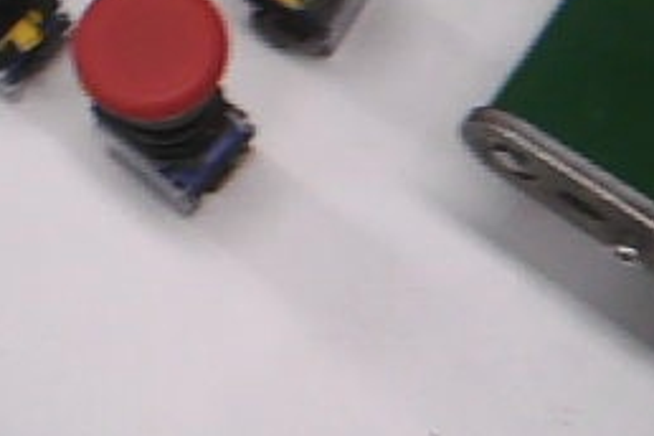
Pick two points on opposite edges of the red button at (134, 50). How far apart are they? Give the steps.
Real span ≈ 3.7 cm
Edge pixels: (72, 50), (226, 50)
Span in the image = 226 - 72 = 154 px
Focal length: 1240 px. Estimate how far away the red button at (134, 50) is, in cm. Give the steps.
Distance from the camera = focal length · real span / span in the image = 1240 · 3.7 / 154 = 29.8 cm
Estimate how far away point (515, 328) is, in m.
0.341
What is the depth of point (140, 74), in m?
0.295
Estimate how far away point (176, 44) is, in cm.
29.9
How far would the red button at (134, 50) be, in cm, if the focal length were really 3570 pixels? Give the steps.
Distance from the camera = focal length · real span / span in the image = 3570 · 3.7 / 154 = 85.8 cm
